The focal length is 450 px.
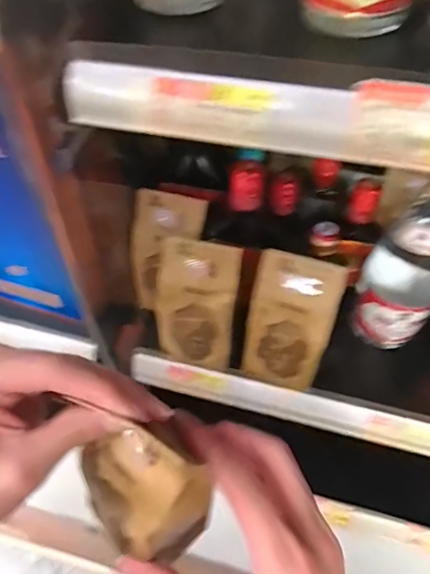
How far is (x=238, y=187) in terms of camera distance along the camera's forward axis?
1.269 ft

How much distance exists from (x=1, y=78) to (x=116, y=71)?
0.07 metres

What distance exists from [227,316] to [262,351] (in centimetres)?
5.6

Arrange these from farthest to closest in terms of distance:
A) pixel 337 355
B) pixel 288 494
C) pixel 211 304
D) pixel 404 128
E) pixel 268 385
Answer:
1. pixel 337 355
2. pixel 268 385
3. pixel 211 304
4. pixel 288 494
5. pixel 404 128

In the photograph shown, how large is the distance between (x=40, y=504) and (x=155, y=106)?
0.64 meters

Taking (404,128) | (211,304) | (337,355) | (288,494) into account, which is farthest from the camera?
(337,355)

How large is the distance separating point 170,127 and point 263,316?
0.722 feet

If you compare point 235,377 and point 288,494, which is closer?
point 288,494

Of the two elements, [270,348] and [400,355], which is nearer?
[270,348]

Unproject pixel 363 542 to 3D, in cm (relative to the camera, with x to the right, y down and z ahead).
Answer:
(20.2, 34.2, 68.0)

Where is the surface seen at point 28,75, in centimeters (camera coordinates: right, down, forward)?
(-11.0, -12.4, 25.1)

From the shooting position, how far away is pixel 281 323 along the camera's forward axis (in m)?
0.42

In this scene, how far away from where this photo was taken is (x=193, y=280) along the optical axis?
1.355ft

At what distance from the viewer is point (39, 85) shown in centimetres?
26.1

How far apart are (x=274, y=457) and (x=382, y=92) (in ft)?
0.67

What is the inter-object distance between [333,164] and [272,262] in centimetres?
15.5

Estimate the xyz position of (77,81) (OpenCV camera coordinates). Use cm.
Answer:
(-7.7, -11.4, 23.9)

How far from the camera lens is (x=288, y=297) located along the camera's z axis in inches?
15.90

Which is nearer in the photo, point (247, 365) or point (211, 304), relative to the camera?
point (211, 304)

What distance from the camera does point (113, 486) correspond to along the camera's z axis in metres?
0.25

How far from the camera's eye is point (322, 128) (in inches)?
8.87

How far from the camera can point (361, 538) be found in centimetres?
67.9

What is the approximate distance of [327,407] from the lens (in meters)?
0.47
